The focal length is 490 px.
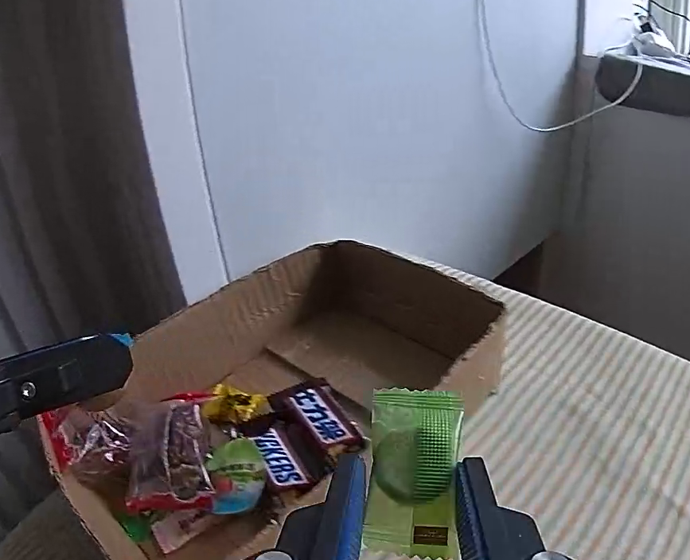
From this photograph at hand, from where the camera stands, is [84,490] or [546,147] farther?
[546,147]

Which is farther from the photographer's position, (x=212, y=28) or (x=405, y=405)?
(x=212, y=28)

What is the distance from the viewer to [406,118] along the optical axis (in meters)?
0.446

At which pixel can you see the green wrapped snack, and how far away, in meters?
(414,460), 0.114 meters

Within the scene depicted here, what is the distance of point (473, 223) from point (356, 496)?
535 mm

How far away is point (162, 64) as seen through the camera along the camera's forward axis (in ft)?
0.864

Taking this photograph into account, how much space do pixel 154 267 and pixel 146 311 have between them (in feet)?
0.336

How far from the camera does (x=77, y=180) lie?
367mm

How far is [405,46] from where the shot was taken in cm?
41.1

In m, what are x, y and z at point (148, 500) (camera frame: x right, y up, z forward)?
(-0.110, -0.115, 0.232)

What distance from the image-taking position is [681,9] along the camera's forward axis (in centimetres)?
97.2

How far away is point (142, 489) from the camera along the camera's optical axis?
0.234 meters

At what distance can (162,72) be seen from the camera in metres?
0.266

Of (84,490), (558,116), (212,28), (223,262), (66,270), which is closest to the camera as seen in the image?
(84,490)

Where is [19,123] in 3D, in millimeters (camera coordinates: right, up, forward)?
(-262, 133, 317)

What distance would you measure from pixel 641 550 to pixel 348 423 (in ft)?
0.588

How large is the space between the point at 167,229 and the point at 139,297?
0.157 metres

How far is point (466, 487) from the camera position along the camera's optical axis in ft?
0.325
